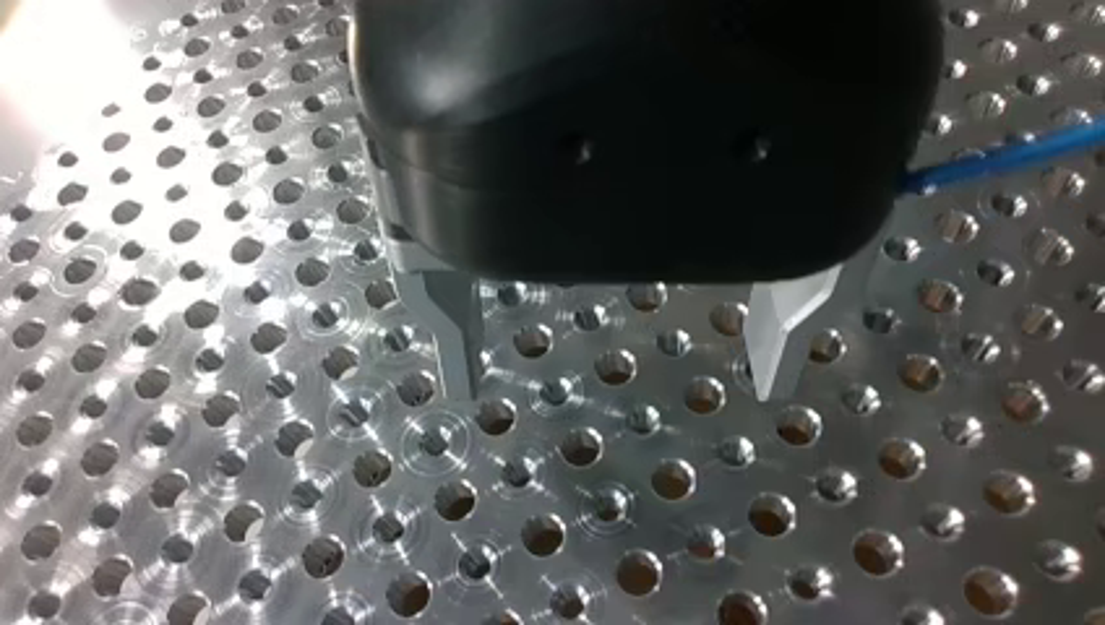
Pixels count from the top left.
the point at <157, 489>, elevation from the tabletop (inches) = 0.0
